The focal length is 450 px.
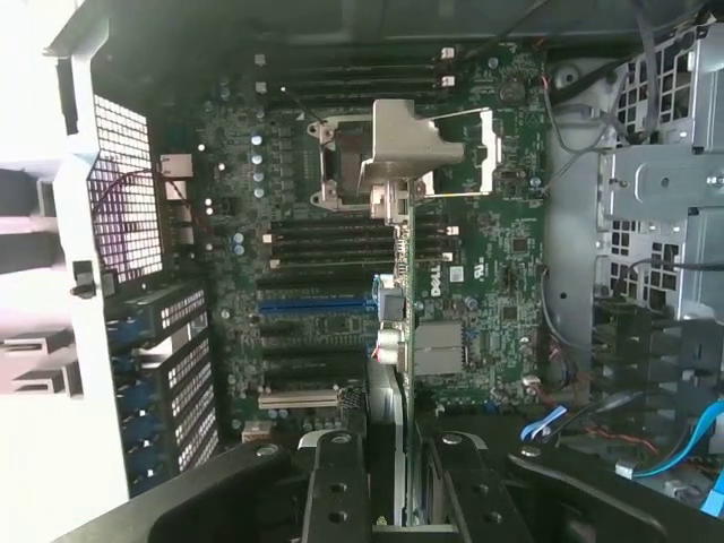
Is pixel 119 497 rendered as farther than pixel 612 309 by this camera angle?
No

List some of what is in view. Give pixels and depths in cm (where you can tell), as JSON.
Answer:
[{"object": "motherboard", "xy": [487, 284], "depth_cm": 38.2}, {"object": "gpu", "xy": [390, 362]}]

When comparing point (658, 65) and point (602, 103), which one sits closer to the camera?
point (658, 65)

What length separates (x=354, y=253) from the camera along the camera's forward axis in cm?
37.2

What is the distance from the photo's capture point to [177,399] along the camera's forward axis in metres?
0.302

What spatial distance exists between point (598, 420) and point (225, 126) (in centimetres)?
37.0

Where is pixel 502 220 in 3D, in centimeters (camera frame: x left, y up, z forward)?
(-11.9, 4.8, 37.4)

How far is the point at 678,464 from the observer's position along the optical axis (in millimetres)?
322

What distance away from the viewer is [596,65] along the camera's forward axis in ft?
1.224

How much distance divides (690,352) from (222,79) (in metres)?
0.403

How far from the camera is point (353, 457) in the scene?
97 mm

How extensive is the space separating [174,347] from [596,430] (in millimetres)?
319

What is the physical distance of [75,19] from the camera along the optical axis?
21.0 centimetres

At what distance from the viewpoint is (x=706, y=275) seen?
30.2 centimetres

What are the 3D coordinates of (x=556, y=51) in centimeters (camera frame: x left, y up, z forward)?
(-16.1, 18.7, 36.5)

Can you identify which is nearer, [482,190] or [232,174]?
[482,190]

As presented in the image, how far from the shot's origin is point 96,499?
0.423 metres

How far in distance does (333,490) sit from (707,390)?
1.119 ft
